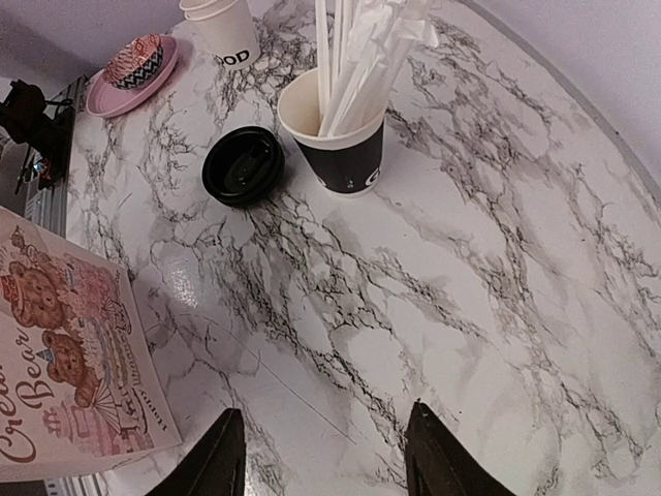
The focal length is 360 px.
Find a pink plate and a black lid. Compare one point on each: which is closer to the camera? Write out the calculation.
Pink plate: pixel (108, 102), depth ~ 52.5 cm
Black lid: pixel (244, 164), depth ~ 37.5 cm
Comparison: 37.5 < 52.5
Answer: black lid
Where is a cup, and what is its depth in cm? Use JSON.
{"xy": [345, 162], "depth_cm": 28.5}
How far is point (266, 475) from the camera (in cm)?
26.7
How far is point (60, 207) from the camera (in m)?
0.457
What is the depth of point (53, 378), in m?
0.189
